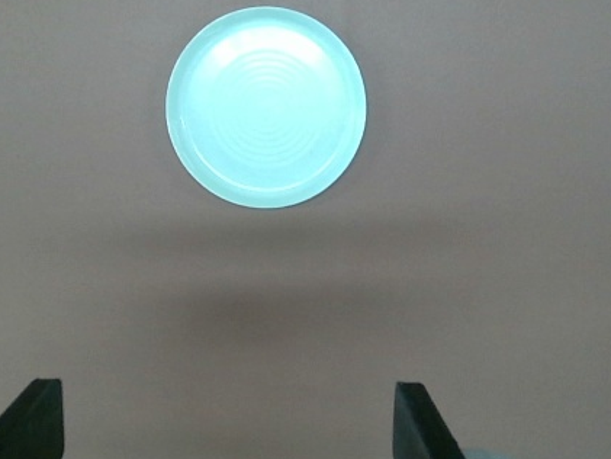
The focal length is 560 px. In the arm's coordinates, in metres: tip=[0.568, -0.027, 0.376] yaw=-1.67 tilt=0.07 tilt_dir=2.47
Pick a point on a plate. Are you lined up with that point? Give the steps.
Plate: pixel (266, 109)
Where the gripper would land: (271, 188)
Offset right in the image ~ -0.003 m
Offset up in the image ~ 0.075 m
Image right, in the arm's axes = (cos(yaw), sin(yaw)) = (cos(-1.67), sin(-1.67)) = (-0.099, -0.995)
Image up, in the arm's axes = (-sin(yaw), cos(yaw)) = (0.995, -0.099)
Move = offset right * image right + offset up * image up = -0.003 * (-0.099, -0.995) + 0.075 * (0.995, -0.099) = (0.075, -0.004) m
New position = tip + move = (0.568, -0.027) + (0.075, -0.004) = (0.643, -0.031) m
Distance to move = sqrt(0.075**2 + (-0.004)**2) = 0.075 m
Lined up (within 0.02 m)? 0.075 >= 0.02, so no
